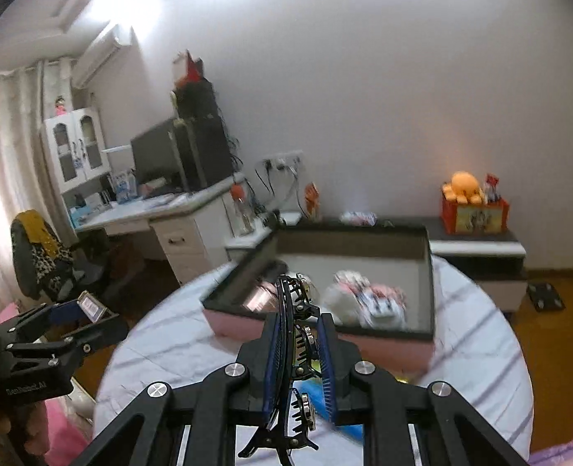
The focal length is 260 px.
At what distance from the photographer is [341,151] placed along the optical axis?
1.260 meters

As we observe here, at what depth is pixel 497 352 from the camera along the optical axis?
186 millimetres

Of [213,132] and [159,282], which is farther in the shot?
[159,282]

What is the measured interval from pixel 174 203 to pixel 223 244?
33.1 cm

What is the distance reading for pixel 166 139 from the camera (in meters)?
1.398

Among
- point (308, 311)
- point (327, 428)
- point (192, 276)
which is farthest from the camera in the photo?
point (192, 276)

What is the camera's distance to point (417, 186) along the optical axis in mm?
1191

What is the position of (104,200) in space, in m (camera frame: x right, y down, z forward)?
(-1.737, -0.349, 1.977)

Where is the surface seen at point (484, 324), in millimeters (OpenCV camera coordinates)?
(241, 105, 226)

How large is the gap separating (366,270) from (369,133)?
1.001 meters

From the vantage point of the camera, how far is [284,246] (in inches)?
19.21

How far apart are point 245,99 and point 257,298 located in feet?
4.299

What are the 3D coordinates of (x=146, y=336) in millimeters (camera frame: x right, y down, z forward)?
(-223, 157, 335)

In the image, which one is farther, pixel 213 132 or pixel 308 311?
pixel 213 132

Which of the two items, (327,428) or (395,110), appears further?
(395,110)

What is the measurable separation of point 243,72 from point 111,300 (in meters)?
1.981

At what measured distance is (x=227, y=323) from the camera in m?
0.301

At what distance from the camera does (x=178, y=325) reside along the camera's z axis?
35.1 cm

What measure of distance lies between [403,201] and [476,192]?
0.417 metres

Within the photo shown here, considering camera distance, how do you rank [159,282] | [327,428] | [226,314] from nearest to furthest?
[327,428]
[226,314]
[159,282]

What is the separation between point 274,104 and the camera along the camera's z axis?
4.145 feet

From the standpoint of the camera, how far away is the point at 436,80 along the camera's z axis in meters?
0.915

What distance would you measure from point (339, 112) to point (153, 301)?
1788 mm
